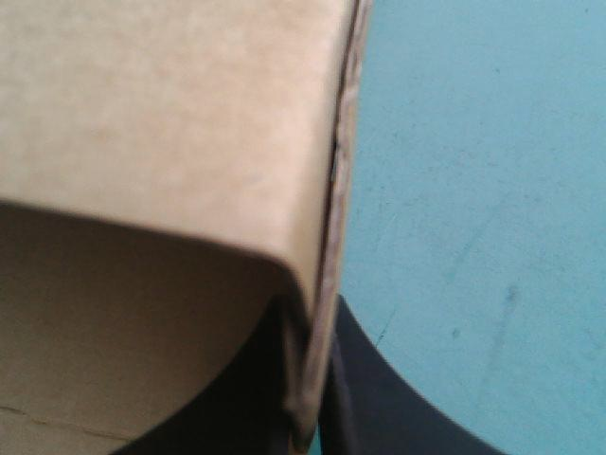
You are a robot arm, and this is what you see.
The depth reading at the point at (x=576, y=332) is 237 mm.
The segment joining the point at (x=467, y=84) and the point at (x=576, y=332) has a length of 154 mm.
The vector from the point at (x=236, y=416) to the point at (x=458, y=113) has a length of 257 mm.
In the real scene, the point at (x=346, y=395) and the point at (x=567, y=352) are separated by 205 mm, point to point.
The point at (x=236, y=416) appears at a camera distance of 68 mm.
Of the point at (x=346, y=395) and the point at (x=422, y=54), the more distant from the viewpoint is the point at (x=422, y=54).
